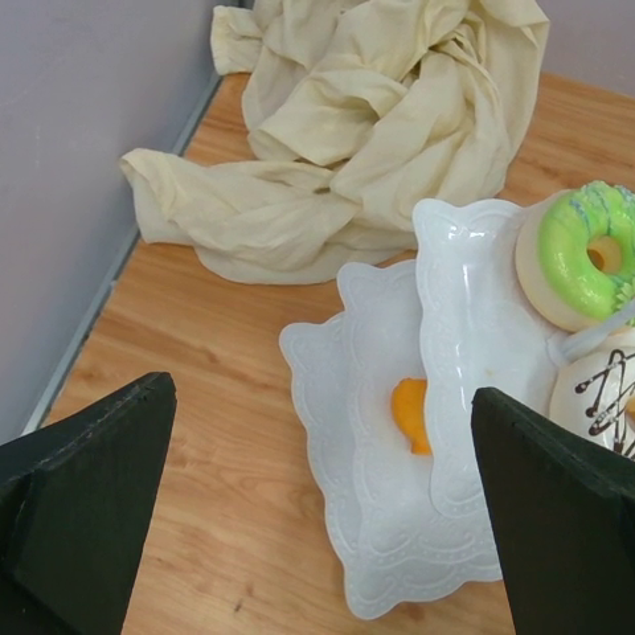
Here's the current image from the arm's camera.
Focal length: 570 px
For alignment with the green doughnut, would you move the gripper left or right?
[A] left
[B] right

B

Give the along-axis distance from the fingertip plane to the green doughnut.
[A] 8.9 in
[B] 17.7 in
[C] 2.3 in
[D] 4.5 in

D

